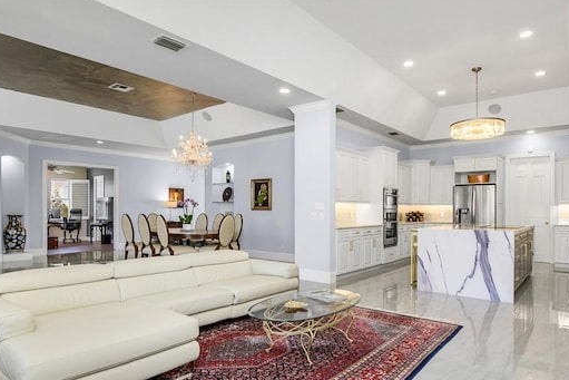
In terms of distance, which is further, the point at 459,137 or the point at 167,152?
the point at 167,152

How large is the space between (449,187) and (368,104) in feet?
12.6

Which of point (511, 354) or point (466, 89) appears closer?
point (511, 354)

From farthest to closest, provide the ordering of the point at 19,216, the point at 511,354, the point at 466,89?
the point at 19,216 > the point at 466,89 > the point at 511,354

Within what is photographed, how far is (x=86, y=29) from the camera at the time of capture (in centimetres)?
401

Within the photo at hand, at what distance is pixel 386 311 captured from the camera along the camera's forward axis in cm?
437

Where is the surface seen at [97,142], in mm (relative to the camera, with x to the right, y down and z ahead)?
(-4780, -1210, 9921)

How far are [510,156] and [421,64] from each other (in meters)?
3.78

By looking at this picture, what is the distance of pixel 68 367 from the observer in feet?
6.97

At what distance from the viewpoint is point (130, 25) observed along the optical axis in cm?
389

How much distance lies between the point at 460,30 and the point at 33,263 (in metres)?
9.39

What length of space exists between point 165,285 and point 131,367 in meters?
1.45

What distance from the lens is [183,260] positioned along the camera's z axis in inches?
163

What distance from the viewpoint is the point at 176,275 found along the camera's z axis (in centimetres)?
397

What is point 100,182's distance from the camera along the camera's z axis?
13.8 meters

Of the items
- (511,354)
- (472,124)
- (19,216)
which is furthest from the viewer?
(19,216)

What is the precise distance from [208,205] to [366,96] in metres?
5.71

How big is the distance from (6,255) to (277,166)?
21.1ft

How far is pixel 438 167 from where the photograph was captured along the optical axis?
947cm

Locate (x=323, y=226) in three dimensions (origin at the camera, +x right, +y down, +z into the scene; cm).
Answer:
(67, 63, 628)

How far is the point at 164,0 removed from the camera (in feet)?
12.6

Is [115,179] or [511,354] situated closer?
[511,354]

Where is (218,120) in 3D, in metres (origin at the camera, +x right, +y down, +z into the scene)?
(-1.58, -1.66, 9.24)
